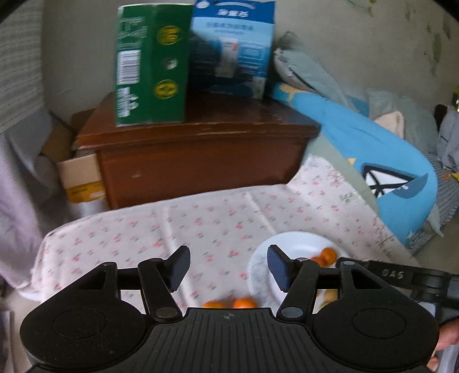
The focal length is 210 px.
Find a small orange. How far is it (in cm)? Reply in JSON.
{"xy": [244, 302], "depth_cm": 26.3}
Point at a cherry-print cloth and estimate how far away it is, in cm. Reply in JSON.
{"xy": [222, 227], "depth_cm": 39.9}
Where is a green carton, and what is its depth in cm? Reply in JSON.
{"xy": [152, 43], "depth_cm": 23.6}
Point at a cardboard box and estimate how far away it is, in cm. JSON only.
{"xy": [231, 34], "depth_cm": 45.2}
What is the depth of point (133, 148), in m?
0.339
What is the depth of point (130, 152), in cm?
34.2
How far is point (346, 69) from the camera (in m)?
0.776
